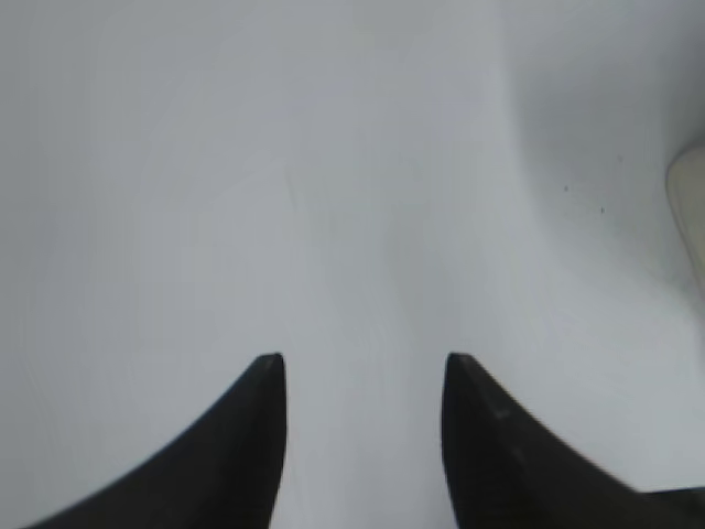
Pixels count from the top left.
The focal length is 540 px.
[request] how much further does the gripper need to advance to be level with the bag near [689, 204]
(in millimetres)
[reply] 220mm
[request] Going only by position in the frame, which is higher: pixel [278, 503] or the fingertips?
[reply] The fingertips
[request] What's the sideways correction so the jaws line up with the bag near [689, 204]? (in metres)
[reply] Right by 0.200m
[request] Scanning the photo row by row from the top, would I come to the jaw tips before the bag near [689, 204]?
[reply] No
